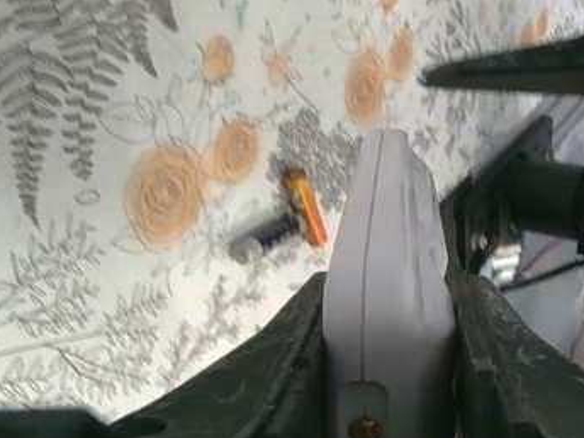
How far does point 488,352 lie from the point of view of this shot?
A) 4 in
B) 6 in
A) 4 in
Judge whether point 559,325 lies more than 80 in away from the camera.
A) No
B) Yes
A) No
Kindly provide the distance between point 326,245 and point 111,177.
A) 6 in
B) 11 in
A) 6 in
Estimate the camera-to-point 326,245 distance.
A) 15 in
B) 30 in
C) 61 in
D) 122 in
A) 15 in
